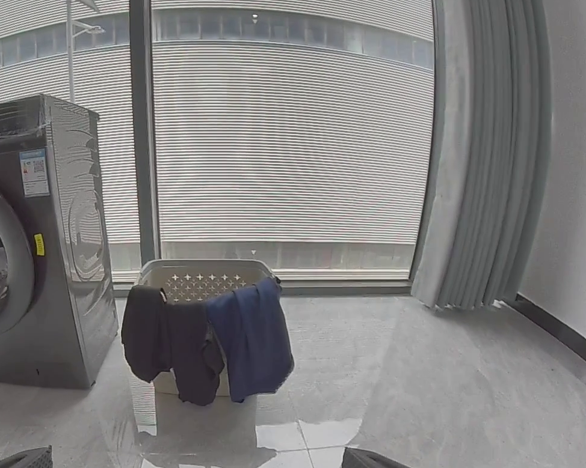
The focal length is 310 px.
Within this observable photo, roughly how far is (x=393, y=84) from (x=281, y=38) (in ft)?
1.974

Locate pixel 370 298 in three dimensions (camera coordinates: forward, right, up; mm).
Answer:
(1714, 424, -332)

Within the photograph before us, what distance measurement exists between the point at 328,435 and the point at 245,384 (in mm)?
276

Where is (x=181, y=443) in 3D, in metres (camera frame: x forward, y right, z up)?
(0.632, -0.249, -0.522)

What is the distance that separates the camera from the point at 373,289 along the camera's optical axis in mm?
1770

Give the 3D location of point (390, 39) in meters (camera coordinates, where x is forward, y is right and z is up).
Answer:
(1.563, 0.545, 0.990)

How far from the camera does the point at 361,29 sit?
1.505m

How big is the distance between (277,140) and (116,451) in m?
1.410

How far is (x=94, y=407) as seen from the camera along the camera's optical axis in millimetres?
670

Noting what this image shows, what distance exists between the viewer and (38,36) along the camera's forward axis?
1.030 meters

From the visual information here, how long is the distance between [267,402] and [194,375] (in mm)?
260

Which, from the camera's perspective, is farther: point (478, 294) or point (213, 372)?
point (478, 294)

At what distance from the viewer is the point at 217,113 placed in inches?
55.24

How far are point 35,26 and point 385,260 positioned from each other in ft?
7.114

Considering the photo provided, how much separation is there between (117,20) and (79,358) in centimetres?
141.9

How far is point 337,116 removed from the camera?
1.578 m

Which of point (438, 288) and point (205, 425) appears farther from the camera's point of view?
point (438, 288)

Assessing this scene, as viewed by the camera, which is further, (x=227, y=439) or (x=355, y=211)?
(x=355, y=211)

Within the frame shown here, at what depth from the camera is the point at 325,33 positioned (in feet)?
4.789

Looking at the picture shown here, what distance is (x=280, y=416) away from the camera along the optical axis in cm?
79.4

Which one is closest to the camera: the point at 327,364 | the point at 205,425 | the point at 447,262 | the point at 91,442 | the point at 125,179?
the point at 91,442

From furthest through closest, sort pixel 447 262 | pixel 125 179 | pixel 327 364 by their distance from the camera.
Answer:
pixel 447 262 > pixel 125 179 > pixel 327 364

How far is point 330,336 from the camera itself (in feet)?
4.177
